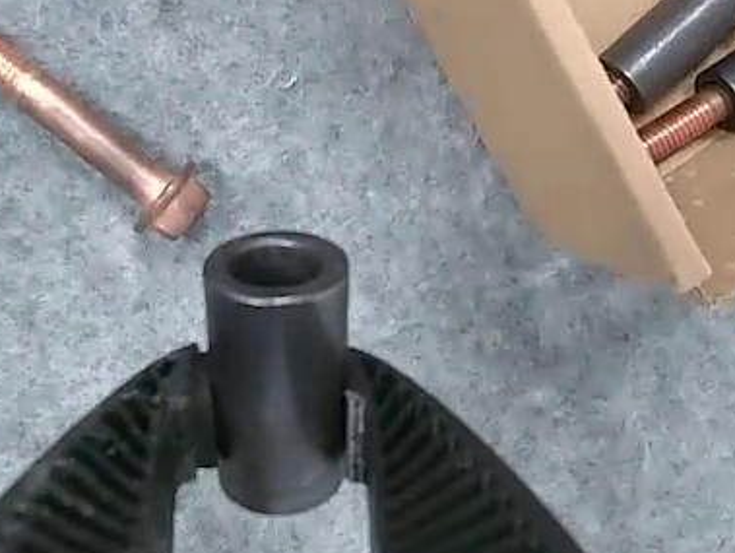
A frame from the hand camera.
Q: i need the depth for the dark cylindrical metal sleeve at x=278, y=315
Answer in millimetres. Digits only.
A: 115
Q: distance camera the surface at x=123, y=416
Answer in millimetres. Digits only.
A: 115
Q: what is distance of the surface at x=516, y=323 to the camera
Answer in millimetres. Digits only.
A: 233
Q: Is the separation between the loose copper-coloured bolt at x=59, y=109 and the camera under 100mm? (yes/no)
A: No
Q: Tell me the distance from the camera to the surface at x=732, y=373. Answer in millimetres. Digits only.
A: 256
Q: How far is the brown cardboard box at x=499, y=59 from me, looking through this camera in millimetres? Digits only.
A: 174
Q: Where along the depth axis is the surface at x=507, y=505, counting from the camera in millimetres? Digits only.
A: 102
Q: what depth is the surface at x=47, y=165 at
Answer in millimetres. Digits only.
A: 197
